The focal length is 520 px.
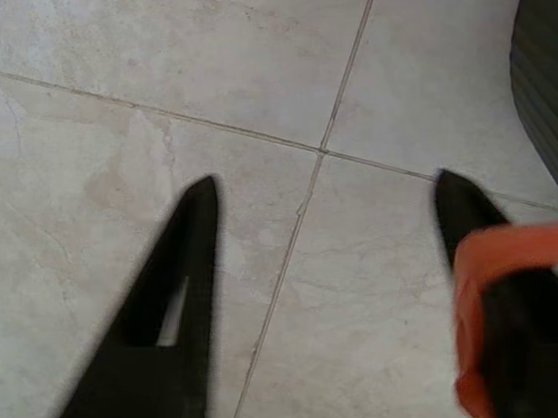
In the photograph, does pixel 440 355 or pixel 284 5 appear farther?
pixel 440 355

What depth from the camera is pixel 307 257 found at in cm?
36.7

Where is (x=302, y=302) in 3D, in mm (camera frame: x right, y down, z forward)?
(17, 71, 392)

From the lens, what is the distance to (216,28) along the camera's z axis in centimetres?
27.4

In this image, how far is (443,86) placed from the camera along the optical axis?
28.6 centimetres

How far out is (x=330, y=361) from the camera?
1.418ft

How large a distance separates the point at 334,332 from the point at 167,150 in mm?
199

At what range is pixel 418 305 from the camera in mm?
391

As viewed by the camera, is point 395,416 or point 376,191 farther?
point 395,416

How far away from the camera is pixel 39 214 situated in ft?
1.120

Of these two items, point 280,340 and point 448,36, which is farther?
point 280,340

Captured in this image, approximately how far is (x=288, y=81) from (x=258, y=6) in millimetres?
43

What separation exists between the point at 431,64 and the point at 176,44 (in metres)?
0.138

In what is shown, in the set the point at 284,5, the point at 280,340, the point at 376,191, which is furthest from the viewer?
the point at 280,340

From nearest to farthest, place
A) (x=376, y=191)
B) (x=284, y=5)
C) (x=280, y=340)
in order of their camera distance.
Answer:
(x=284, y=5) < (x=376, y=191) < (x=280, y=340)

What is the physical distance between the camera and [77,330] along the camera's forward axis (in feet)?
1.344

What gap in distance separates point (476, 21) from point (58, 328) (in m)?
0.366

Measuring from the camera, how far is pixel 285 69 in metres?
0.285

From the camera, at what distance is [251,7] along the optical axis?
0.267 metres

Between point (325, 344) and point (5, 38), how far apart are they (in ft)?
1.010

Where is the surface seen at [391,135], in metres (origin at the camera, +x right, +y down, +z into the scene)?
(0.066, -0.043, 0.306)

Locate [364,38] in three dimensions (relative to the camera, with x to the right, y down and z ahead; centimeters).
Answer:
(4.5, -9.0, 27.3)

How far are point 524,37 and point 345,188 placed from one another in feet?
0.427
